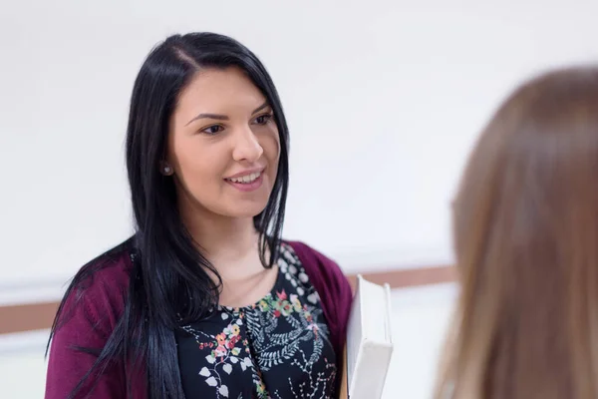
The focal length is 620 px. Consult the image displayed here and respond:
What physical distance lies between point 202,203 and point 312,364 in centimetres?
30

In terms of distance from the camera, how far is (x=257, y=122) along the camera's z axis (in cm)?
96

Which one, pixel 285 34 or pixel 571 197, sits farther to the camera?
pixel 285 34

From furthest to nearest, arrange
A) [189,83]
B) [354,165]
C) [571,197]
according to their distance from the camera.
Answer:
[354,165] > [189,83] > [571,197]

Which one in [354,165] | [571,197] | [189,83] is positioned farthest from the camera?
[354,165]

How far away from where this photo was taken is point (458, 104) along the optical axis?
1723 mm

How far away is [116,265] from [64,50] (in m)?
0.58

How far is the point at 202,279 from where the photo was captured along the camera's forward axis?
3.14 ft

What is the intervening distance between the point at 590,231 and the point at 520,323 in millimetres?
89

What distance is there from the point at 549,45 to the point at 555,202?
59.3 inches

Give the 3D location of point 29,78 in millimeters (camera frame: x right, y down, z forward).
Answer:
(-552, -248, 1269)

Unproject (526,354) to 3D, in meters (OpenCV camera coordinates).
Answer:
(0.18, 0.12, 0.48)

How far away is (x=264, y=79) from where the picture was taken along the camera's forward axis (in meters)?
0.95

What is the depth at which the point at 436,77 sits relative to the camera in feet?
5.51

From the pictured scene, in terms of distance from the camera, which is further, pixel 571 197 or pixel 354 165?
pixel 354 165

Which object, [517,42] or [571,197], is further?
[517,42]

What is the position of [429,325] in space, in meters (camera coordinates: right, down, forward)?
(0.38, 0.37, 1.81)

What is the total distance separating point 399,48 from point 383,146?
0.26 meters

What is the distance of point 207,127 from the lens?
0.92 meters

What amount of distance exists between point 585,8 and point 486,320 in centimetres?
163

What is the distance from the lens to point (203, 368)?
2.93 feet

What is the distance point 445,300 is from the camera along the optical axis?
1.82m

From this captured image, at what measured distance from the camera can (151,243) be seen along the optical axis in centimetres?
95
